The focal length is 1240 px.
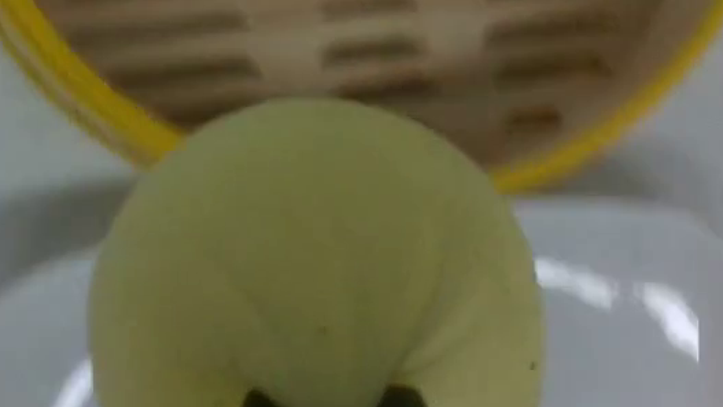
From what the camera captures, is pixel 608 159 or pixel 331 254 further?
pixel 608 159

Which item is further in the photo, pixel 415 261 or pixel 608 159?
pixel 608 159

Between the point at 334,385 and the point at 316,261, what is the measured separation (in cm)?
1.2

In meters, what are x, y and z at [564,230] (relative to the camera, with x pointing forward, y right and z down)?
(0.376, 0.060, 0.008)

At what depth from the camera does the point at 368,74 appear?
34.2 cm

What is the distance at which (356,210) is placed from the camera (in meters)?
0.12

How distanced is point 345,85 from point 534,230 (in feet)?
0.25

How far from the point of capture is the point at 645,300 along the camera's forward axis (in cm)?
39.1

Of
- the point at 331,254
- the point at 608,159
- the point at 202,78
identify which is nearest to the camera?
the point at 331,254

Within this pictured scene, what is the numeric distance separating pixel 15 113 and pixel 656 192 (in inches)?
7.82

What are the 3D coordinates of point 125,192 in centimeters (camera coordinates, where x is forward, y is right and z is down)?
(34.9, -6.7, -0.3)

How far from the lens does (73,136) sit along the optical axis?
1.134 ft

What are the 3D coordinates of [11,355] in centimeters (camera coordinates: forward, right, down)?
(33.3, -9.5, 4.2)

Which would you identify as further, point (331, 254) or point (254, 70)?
point (254, 70)

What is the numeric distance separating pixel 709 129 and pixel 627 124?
0.09 m

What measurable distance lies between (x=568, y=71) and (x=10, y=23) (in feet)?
0.51

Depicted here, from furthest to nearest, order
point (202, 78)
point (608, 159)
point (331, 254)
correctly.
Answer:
1. point (608, 159)
2. point (202, 78)
3. point (331, 254)

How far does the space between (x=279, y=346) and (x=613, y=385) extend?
29.2 centimetres

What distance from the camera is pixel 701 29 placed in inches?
12.90

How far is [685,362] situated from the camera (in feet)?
1.29

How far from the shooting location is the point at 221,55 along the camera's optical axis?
13.01 inches

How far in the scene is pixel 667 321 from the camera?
1.290 feet

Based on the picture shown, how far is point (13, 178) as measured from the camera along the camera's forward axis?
341mm
